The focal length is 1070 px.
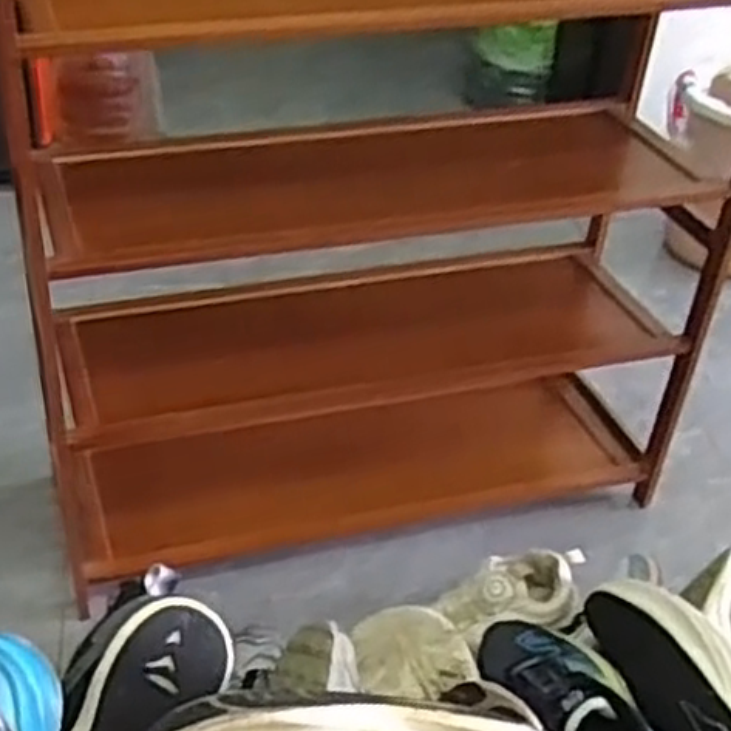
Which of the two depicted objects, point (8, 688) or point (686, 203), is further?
point (686, 203)

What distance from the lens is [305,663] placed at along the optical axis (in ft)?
2.78

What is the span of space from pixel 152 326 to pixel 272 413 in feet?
0.56

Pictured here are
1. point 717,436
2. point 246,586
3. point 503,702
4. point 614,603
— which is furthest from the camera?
point 717,436

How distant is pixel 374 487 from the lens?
1.26 meters

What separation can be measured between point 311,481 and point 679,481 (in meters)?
0.44

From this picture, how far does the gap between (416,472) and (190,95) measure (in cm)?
89.5

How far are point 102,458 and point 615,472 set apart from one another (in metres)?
0.58

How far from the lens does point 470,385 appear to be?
4.081 ft

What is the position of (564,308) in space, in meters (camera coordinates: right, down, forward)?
(0.218, -0.062, 1.207)

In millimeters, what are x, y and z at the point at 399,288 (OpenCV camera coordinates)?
(37, -87, 1230)

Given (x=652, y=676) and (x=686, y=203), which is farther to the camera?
(x=686, y=203)

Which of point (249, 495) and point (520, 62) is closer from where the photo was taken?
point (249, 495)

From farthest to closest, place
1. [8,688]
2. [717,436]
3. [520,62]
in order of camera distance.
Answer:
1. [520,62]
2. [717,436]
3. [8,688]

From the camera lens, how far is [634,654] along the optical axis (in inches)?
35.34

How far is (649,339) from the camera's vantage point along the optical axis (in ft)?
3.81

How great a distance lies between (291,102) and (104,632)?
1.19 meters

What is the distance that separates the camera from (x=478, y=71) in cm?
208.3

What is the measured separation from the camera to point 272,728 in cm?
64.1

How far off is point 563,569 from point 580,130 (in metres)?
0.45

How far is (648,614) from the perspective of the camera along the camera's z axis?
89.3 centimetres

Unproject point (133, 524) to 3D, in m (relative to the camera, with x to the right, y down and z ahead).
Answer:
(-0.257, 0.176, 1.166)

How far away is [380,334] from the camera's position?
48.80 inches
